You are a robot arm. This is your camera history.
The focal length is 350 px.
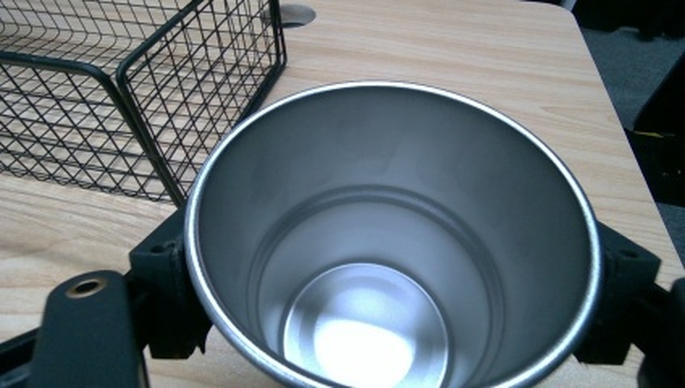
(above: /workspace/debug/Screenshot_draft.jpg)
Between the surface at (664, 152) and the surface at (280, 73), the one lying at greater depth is the surface at (664, 152).
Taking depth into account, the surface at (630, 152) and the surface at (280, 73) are 224mm apart.
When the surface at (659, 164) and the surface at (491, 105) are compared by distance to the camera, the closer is the surface at (491, 105).
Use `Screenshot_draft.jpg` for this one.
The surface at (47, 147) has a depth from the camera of 201mm.
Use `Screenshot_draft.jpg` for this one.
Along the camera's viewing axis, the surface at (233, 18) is 310mm out.
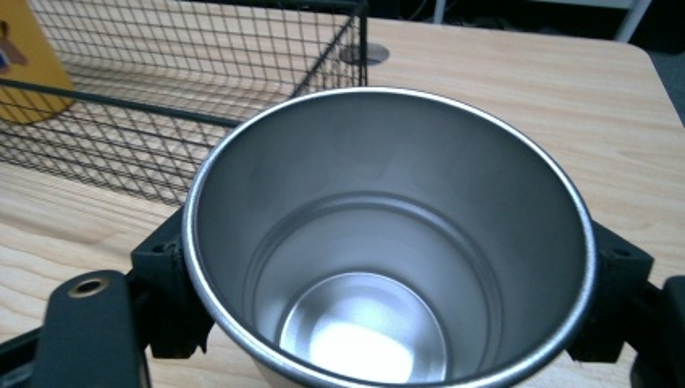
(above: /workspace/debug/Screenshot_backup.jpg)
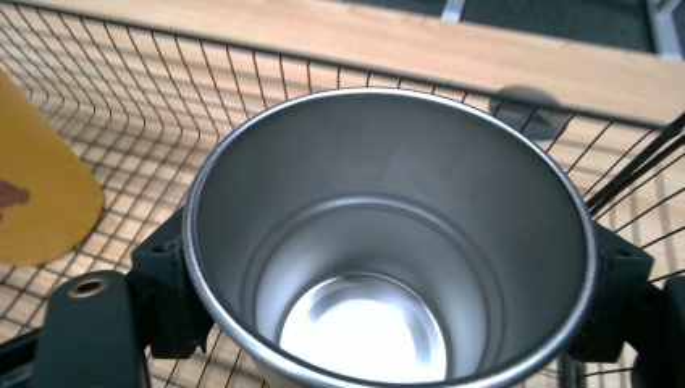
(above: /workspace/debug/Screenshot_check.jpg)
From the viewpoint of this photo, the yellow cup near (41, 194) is 150mm away.
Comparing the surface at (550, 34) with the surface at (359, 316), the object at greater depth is the surface at (550, 34).
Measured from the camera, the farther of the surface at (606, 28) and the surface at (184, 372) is the surface at (606, 28).
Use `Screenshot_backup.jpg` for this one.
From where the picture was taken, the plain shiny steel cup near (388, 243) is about 115mm away.
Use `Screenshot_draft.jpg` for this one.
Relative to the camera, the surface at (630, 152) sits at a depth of 199mm.
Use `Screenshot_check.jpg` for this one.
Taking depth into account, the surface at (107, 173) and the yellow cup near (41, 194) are 59mm apart.
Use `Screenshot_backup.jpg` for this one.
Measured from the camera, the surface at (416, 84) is 298mm away.
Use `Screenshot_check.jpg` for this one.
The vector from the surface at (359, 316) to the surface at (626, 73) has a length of 262mm.
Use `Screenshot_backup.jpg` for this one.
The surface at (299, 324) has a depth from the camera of 111mm.
